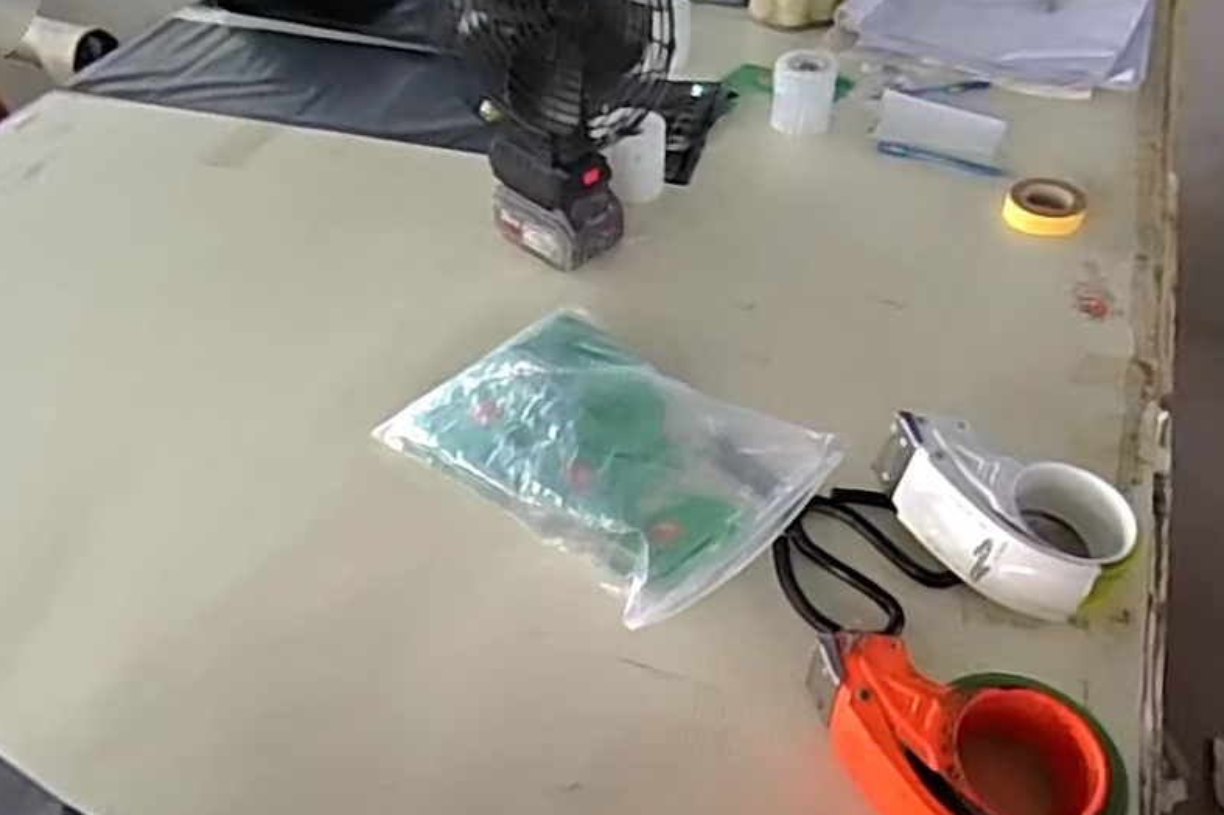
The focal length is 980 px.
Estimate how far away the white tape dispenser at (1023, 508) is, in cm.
64.3
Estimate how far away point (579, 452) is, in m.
0.660
